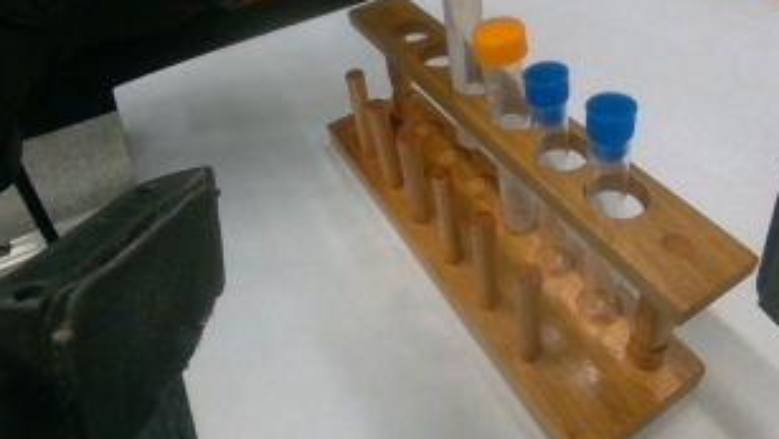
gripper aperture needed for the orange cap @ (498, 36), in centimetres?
The span of the orange cap @ (498, 36) from edge to edge is 2.0 cm.
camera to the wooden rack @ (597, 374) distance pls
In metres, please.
The range from the camera to the wooden rack @ (597, 374) is 0.221 m.
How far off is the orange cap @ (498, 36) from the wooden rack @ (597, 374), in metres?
Measured point to point, the wooden rack @ (597, 374) and the orange cap @ (498, 36) are 0.140 m apart.
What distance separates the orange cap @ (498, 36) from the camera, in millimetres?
The camera is separated from the orange cap @ (498, 36) by 208 mm.
